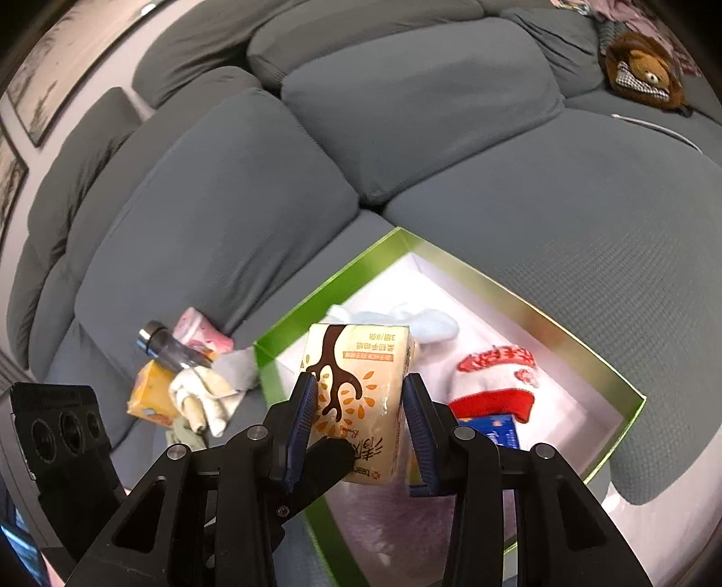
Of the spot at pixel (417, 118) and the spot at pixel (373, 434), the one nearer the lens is the spot at pixel (373, 434).
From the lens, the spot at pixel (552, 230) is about 10 inches away.
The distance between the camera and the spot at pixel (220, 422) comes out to 13 inches.
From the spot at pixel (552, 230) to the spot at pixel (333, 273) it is 12 inches.
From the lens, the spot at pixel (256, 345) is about 11 inches away.
